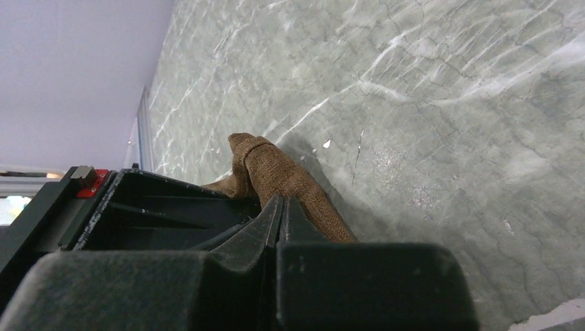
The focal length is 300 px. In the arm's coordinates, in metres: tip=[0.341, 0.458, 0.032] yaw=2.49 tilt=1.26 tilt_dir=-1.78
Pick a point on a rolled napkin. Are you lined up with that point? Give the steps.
Rolled napkin: pixel (272, 169)
Where the gripper would land if it went straight down: (316, 202)
Gap right in the image ≈ -0.009 m
Gap up in the image ≈ 0.016 m
Image right, in the arm's axes = (cos(yaw), sin(yaw)) = (cos(2.49), sin(2.49)) = (-0.795, 0.606)
Image up, in the arm's axes = (-sin(yaw), cos(yaw)) = (-0.606, -0.795)
Move = gap right × image right + gap up × image up = -0.009 × (-0.795, 0.606) + 0.016 × (-0.606, -0.795) = (-0.003, -0.018) m
New position = tip + move = (0.341, 0.458) + (-0.003, -0.018) = (0.338, 0.440) m
Length of the move = √((-0.003)² + (-0.018)²) = 0.018 m
Lined up (within 0.02 m)? 0.018 < 0.02, so yes
